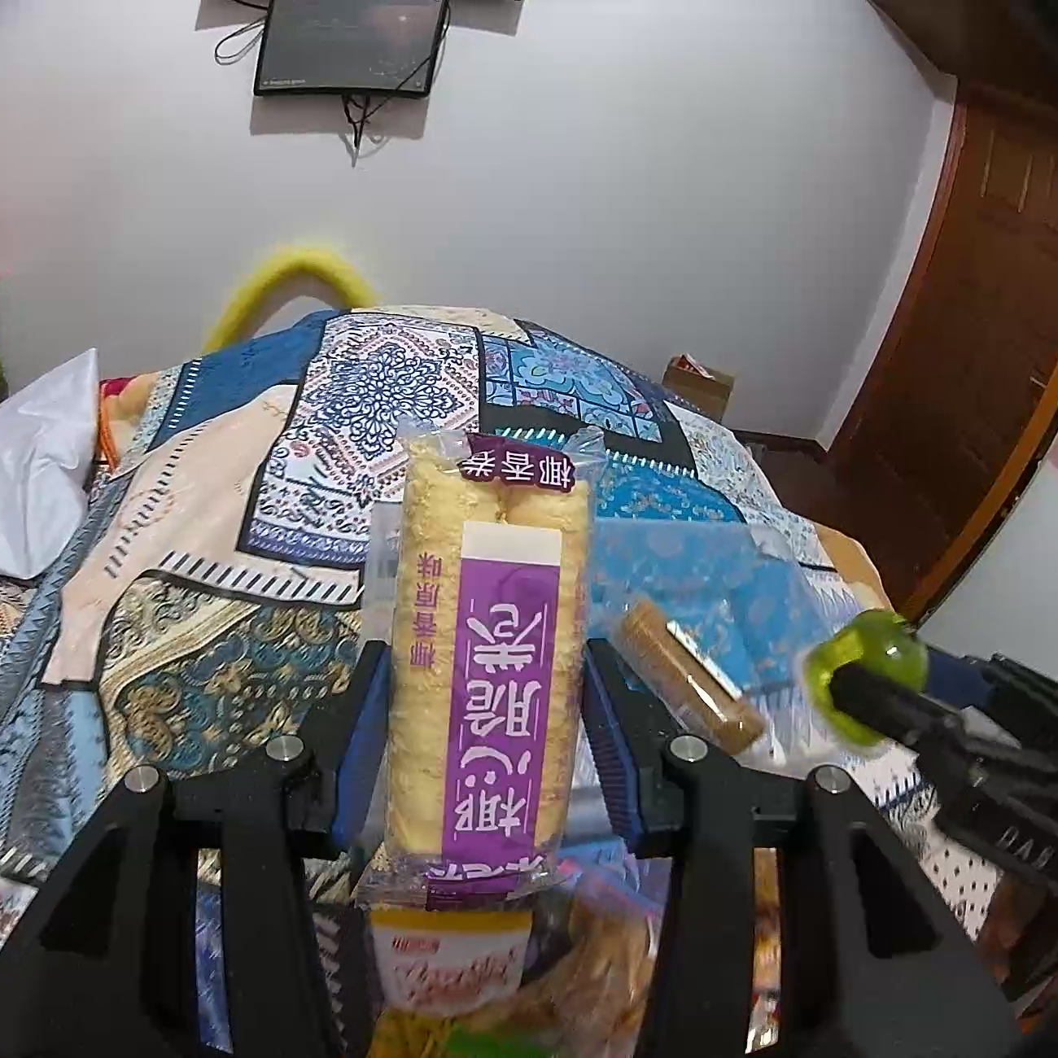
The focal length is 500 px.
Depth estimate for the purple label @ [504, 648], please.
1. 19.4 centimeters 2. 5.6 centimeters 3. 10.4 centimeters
3
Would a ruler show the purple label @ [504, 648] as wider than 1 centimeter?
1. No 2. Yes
2
